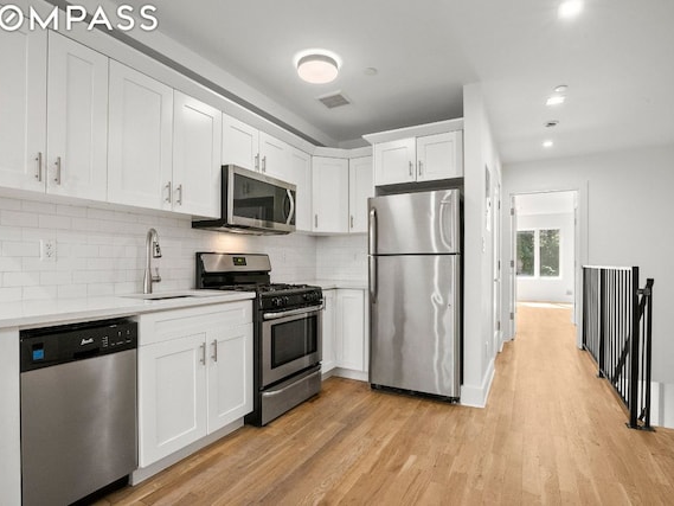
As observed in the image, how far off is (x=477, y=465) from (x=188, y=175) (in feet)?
8.40

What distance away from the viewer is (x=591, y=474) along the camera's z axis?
205 centimetres

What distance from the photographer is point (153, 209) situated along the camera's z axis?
7.79 feet

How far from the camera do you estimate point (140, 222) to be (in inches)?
102

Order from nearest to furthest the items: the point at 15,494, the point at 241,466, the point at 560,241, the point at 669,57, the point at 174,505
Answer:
the point at 15,494 → the point at 174,505 → the point at 241,466 → the point at 669,57 → the point at 560,241

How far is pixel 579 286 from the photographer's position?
17.1 feet

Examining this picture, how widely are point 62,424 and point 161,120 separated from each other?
1.75 m

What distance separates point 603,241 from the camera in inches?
199

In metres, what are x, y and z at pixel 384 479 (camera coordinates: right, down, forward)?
(0.26, 1.22, 2.01)

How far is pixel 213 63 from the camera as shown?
2.85 meters

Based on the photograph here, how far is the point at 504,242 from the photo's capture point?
18.1ft

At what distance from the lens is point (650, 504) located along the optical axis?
1.79 metres

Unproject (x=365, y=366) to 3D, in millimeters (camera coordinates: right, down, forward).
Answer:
(276, 1095, 3604)

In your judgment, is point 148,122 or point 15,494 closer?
point 15,494

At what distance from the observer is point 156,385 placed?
2.01 meters

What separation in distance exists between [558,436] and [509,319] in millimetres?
3228

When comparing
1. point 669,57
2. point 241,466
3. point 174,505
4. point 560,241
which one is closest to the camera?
point 174,505

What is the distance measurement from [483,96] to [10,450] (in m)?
3.85

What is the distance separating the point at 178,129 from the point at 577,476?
124 inches

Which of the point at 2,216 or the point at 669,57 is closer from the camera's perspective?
the point at 2,216

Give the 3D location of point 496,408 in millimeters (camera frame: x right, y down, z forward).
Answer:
(1292, 1252, 3006)

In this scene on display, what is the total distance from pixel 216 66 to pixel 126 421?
8.13 feet
